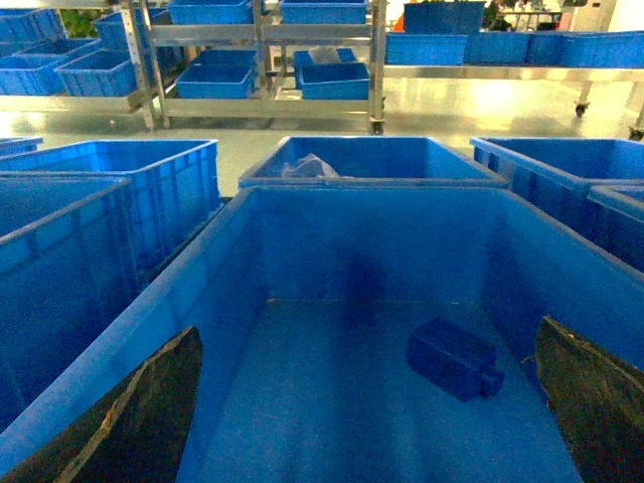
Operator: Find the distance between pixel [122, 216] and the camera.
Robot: Depth: 20.5 inches.
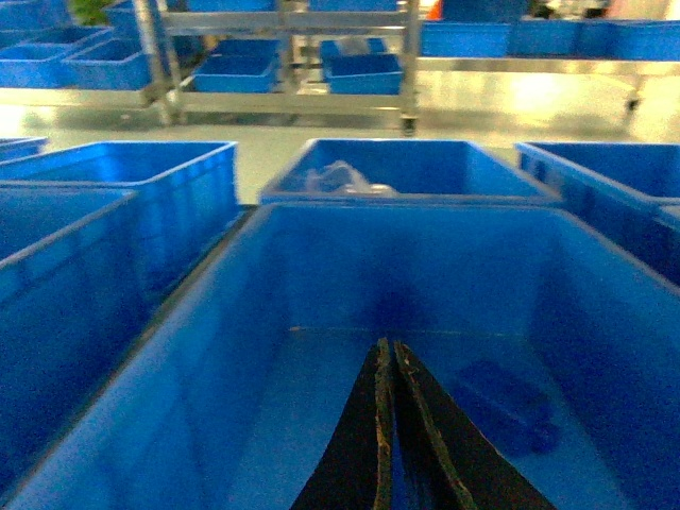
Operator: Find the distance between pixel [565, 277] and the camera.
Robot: Depth: 16.3 inches.
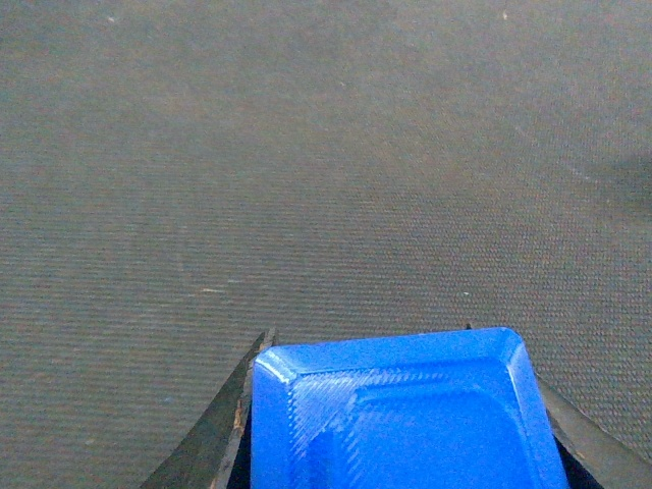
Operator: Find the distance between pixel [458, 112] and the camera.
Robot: Depth: 9.0 inches.
